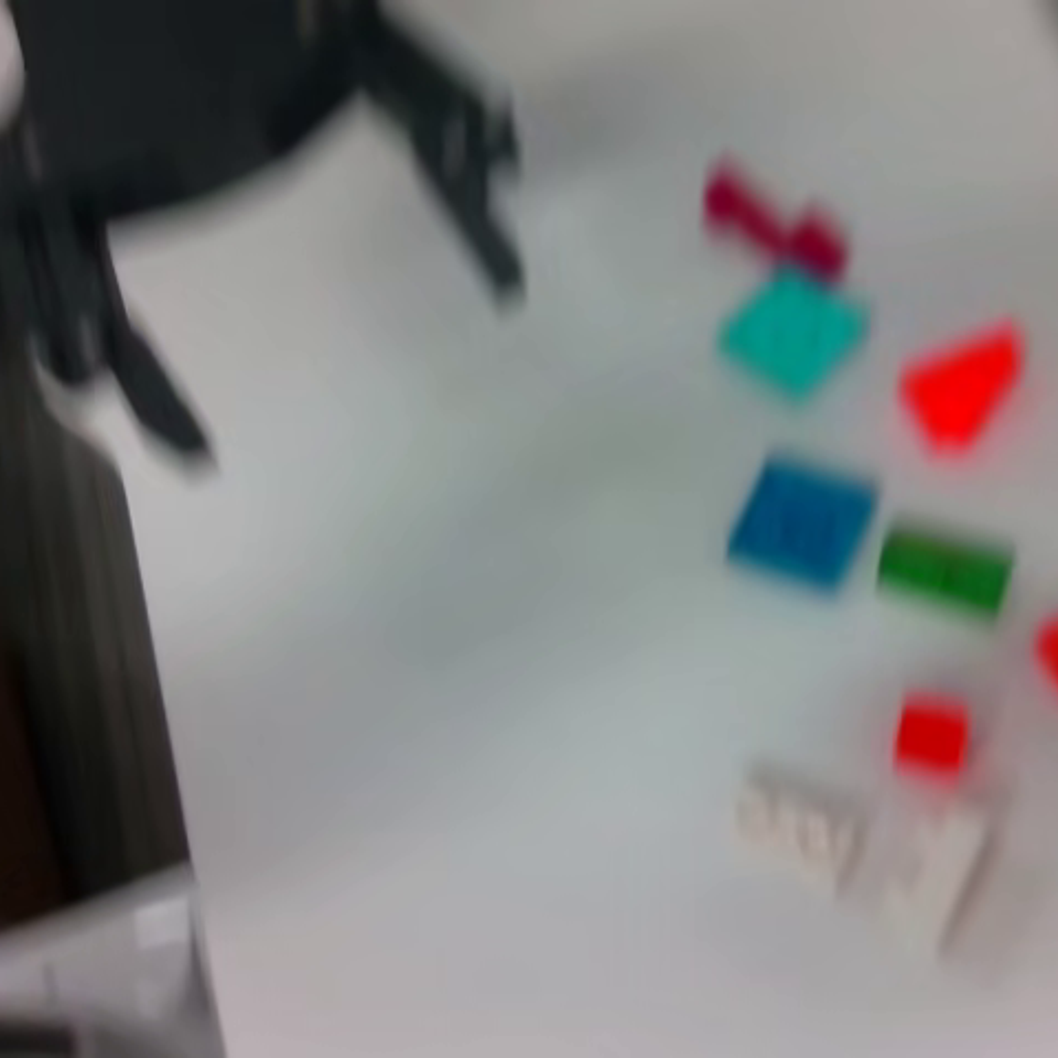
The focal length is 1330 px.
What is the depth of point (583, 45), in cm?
44.6
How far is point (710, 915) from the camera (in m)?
0.322
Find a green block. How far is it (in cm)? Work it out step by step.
Pixel: (953, 571)
Edges: (882, 551), (1005, 584)
Size in pixels = √((1005 − 882)² + (584 − 551)²) = 127 px
Physical size ≈ 3.1 cm
Distance from the camera = focal length × physical size / size in pixels = 1330 × 3.1 / 127 = 32.5 cm
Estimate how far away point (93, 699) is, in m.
1.300
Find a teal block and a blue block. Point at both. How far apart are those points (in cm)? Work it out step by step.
Teal block: pixel (792, 336), depth ≈ 37.1 cm
Blue block: pixel (801, 527), depth ≈ 34.6 cm
Offset across the image ≈ 5.3 cm
Depth offset = 37.1 − 34.6 = 2.5 cm
Total distance = √(offset across the image² + depth offset²) = √(5.3² + 2.5²) = 5.9 cm
